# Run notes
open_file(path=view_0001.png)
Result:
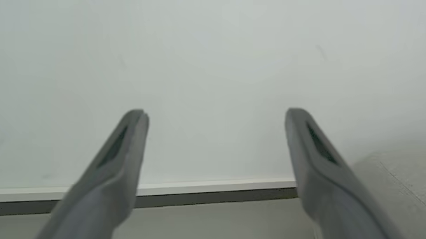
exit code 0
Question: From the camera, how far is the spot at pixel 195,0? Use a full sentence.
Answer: In camera coordinates, the spot at pixel 195,0 has a depth of 591 mm.

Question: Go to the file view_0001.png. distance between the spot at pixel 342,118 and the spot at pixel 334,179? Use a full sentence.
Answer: As the crow flies, the spot at pixel 342,118 to the spot at pixel 334,179 is 832 mm.

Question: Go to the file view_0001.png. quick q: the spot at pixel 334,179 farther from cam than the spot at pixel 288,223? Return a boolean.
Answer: false

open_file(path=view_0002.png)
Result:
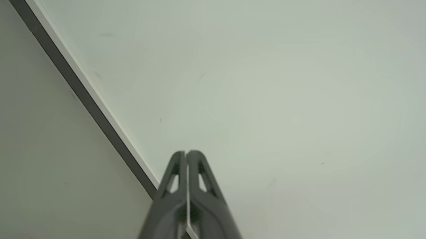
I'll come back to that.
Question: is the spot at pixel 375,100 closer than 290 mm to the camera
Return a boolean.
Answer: false

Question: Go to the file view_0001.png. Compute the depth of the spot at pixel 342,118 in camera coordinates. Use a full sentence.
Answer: Relative to the camera, the spot at pixel 342,118 sits at a depth of 856 mm.

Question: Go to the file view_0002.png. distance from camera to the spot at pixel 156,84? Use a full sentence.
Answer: Measured from the camera, the spot at pixel 156,84 is 701 mm away.

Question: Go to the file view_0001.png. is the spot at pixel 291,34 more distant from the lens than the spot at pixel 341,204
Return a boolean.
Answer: true

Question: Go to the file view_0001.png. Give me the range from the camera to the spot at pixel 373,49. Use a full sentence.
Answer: The camera depth at the spot at pixel 373,49 is 770 mm.

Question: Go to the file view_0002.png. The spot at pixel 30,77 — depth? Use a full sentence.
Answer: The distance from the camera to the spot at pixel 30,77 is 586 mm.

